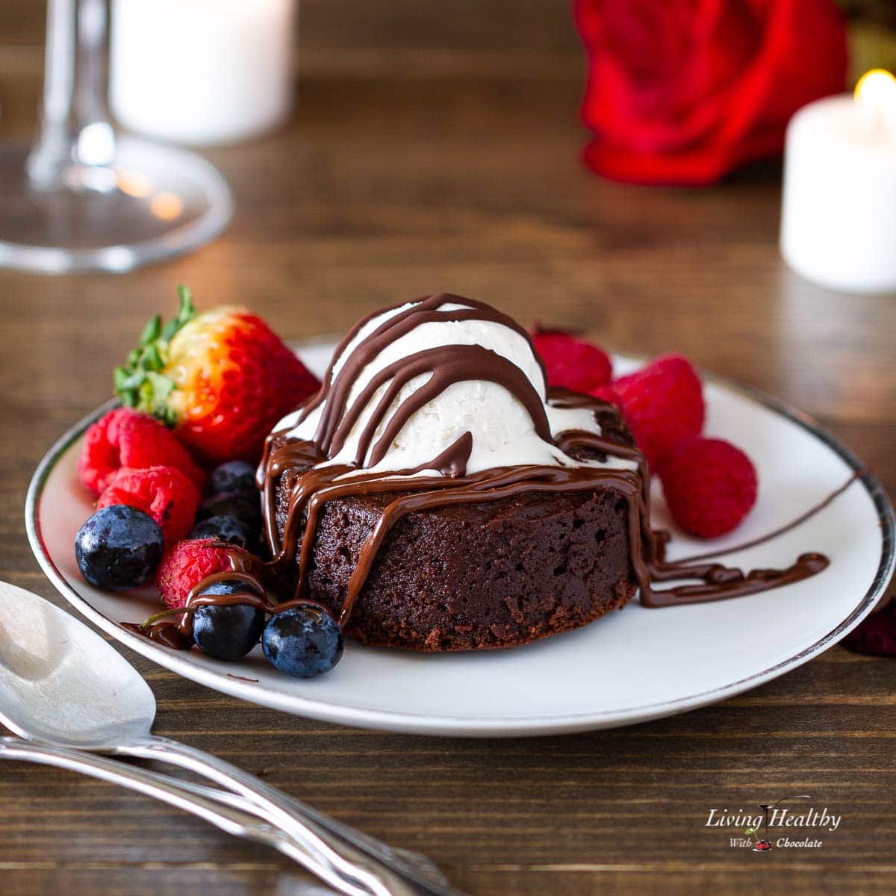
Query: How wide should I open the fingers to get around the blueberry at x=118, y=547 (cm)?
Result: about 1.8 centimeters
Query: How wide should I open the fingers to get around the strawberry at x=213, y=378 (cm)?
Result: about 3.4 centimeters
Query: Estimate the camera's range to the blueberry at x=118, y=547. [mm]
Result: about 388 millimeters
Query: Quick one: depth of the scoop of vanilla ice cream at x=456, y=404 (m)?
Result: about 0.392 meters
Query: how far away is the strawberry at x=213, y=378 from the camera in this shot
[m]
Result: about 0.436 meters
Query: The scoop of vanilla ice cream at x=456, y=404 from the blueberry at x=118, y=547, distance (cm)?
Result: about 7.2 centimeters
